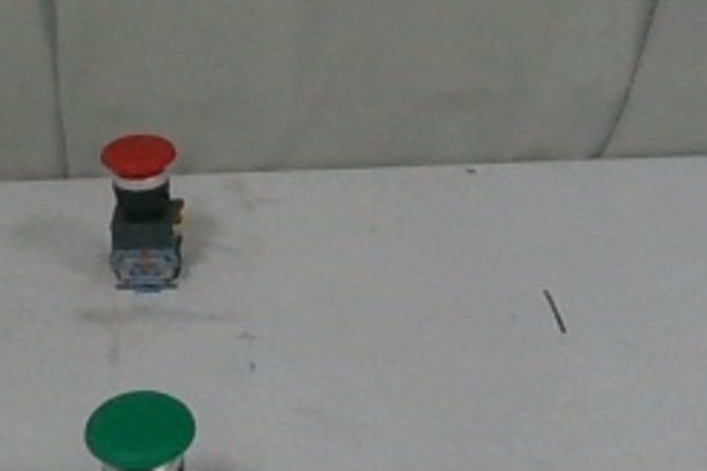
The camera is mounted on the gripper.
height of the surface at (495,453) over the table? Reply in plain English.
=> Measured up from the table, the surface at (495,453) is at 0.000 m.
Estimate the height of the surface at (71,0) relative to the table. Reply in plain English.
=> Measured up from the table, the surface at (71,0) is at 0.125 m.
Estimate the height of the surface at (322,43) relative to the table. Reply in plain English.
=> Measured up from the table, the surface at (322,43) is at 0.091 m.
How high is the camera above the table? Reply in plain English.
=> The camera is 0.336 m above the table.
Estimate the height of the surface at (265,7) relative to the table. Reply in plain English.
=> Measured up from the table, the surface at (265,7) is at 0.115 m.
